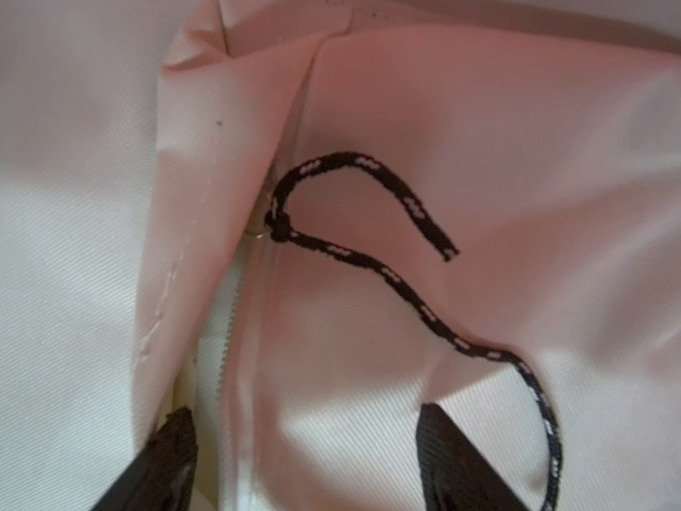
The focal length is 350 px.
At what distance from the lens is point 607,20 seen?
11.2 cm

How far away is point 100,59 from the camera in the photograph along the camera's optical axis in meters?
0.088

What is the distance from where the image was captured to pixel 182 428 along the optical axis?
86mm

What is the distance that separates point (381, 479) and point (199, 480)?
6.0 centimetres

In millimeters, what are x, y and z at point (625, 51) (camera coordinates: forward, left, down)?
(107, -82, -56)

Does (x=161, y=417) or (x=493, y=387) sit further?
(x=493, y=387)

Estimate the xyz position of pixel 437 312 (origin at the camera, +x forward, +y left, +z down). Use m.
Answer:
(0.121, -0.031, 0.017)

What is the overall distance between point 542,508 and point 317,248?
116mm

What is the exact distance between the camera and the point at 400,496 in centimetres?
12.7

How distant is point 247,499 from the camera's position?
0.121m

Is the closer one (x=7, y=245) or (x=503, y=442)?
(x=7, y=245)

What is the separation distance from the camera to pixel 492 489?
0.072m

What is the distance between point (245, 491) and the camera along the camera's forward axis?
0.397 feet

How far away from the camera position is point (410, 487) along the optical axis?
0.417 ft

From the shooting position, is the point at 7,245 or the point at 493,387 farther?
the point at 493,387

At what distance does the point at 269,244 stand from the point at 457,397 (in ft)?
0.257

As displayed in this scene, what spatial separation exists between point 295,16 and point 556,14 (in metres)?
0.081

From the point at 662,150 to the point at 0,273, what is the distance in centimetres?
19.9

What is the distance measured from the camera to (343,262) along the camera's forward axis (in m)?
0.116

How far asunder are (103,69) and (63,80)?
1.1 cm

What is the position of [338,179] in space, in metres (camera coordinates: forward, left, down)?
(0.110, 0.001, -0.023)
